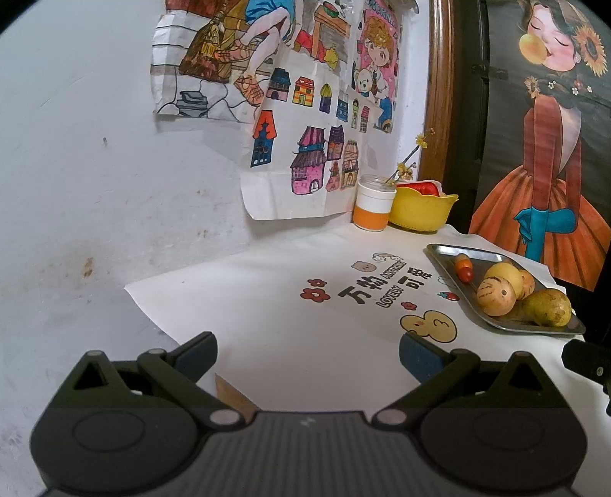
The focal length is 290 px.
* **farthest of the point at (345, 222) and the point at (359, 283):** the point at (345, 222)
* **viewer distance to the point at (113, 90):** 0.193 m
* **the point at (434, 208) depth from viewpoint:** 0.599 m
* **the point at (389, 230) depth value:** 0.640 m
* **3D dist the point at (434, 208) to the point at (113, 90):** 0.627 m
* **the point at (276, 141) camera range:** 0.389 m
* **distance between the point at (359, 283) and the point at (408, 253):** 0.190 m
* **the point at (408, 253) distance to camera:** 0.489 m
